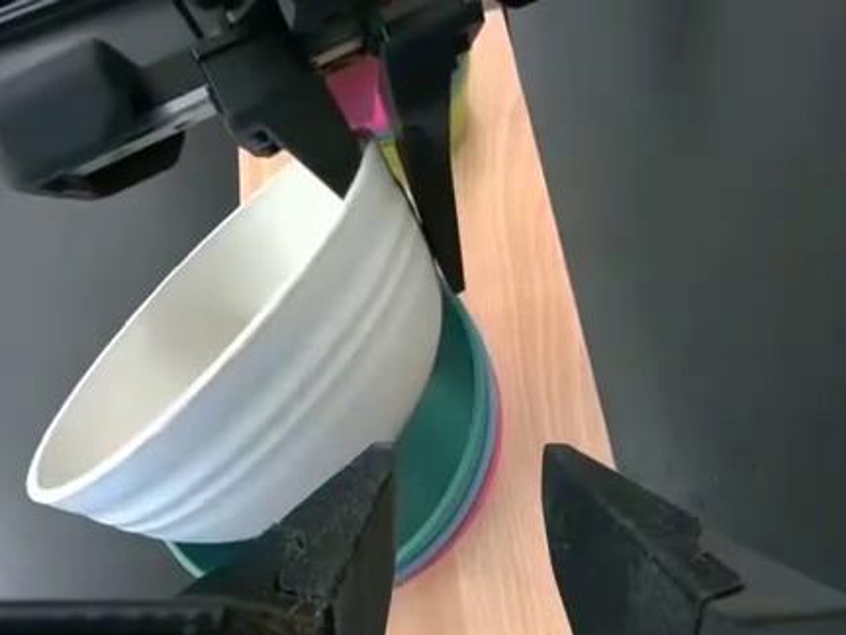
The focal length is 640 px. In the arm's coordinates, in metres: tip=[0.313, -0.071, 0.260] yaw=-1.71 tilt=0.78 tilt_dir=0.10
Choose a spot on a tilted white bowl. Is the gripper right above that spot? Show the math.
Tilted white bowl: at (251, 353)
Spot straight below the gripper: (541, 580)
Error right in the image ≈ -0.052 m
Error up in the image ≈ 0.033 m
Image right, in the arm's axes = (cos(yaw), sin(yaw)) = (cos(-1.71), sin(-1.71)) = (-0.139, -0.990)
Image up, in the arm's axes = (-sin(yaw), cos(yaw)) = (0.990, -0.139)
Move = error right × image right + error up × image up = -0.052 × (-0.139, -0.990) + 0.033 × (0.990, -0.139) = (0.040, 0.047) m
Target = tip + move = (0.313, -0.071) + (0.040, 0.047) = (0.353, -0.024) m
Length of the move = √(0.040² + 0.047²) = 0.062 m
Lined up (within 0.02 m)? 0.062 ≥ 0.02, so no
